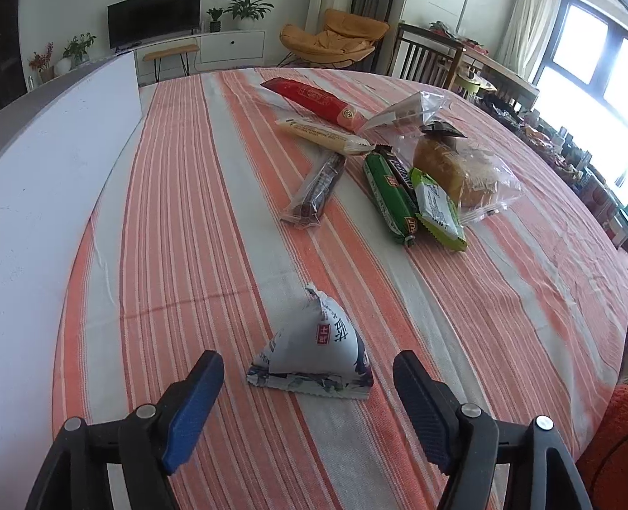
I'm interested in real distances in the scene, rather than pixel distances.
- Please compute the straight-line distance between the point at (x=493, y=188) and the point at (x=339, y=245). Reply in plain English.
- Measured point to point, the point at (x=493, y=188) and the point at (x=339, y=245) are 15.2cm apart.
- Quick one: the point at (x=380, y=235) or the point at (x=180, y=130), which is farther out from the camera? Reply in plain English.
- In terms of distance to the camera, between the point at (x=180, y=130) and the point at (x=380, y=235) the larger belongs to the point at (x=180, y=130).
- Which is closer to where the photo was taken from, the point at (x=235, y=387) or the point at (x=339, y=245)? Reply in plain English.
- The nearer to the camera, of the point at (x=235, y=387) and the point at (x=339, y=245), is the point at (x=235, y=387).
- I need to know: is the point at (x=493, y=188) over 10cm from the camera? True or false?
- true
- The point at (x=380, y=235) from the point at (x=510, y=172), distance? Reply in plain English.
- The distance of the point at (x=380, y=235) from the point at (x=510, y=172) is about 17.1cm.
- Please tell me the depth of the point at (x=327, y=274) as seen from the camera. Reply in plain English.
- The estimated depth of the point at (x=327, y=274) from the camera is 17.1cm.
- Distance of the point at (x=327, y=274) relative to the point at (x=235, y=387)? Reply in plain English.
- The distance from the point at (x=235, y=387) to the point at (x=327, y=274) is 8.6cm.
